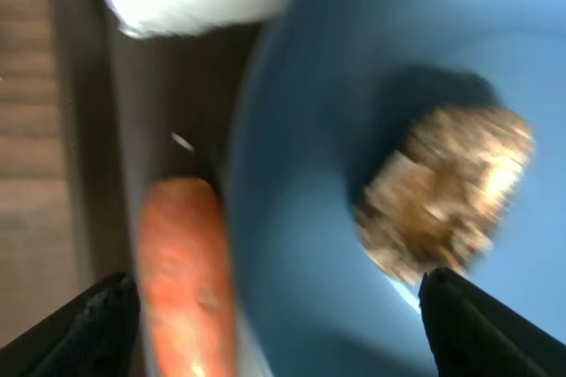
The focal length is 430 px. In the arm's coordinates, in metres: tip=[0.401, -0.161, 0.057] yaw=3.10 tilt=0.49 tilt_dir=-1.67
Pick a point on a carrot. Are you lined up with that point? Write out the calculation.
Carrot: pixel (187, 277)
Spot straight below the gripper: (273, 239)
Offset right in the picture ≈ -0.026 m
Offset up in the picture ≈ -0.007 m
Picture right, in the arm's axes = (cos(yaw), sin(yaw)) = (cos(3.10), sin(3.10)) = (-0.999, 0.042)
Picture up, in the arm's axes = (-sin(yaw), cos(yaw)) = (-0.042, -0.999)
Move = offset right * picture right + offset up * picture up = -0.026 * (-0.999, 0.042) + (-0.007) * (-0.042, -0.999) = (0.026, 0.006) m
New position = tip + move = (0.401, -0.161) + (0.026, 0.006) = (0.427, -0.155) m
Distance to move = sqrt(0.026^2 + 0.006^2) = 0.027 m
Lined up (within 0.02 m)? 0.027 >= 0.02, so no
